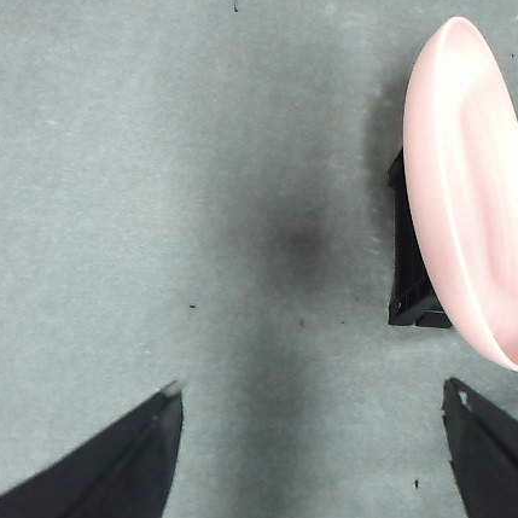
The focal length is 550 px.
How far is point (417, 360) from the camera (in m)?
0.374
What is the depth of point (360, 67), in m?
0.448
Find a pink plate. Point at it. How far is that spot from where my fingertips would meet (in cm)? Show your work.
Where the fingertips would meet: pixel (318, 398), depth ≈ 12.3 cm
Pink plate: pixel (472, 210), depth ≈ 37.1 cm
Ahead = object depth - fingertip depth = 37.1 - 12.3 = 24.8 cm
Right of the fingertips ≈ 10.6 cm
Down from the fingertips ≈ -6.7 cm
Straight-line distance = √(ahead² + right² + down²) = √(24.8² + 10.6² + (-6.7)²) = 27.8 cm
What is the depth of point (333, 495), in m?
0.338
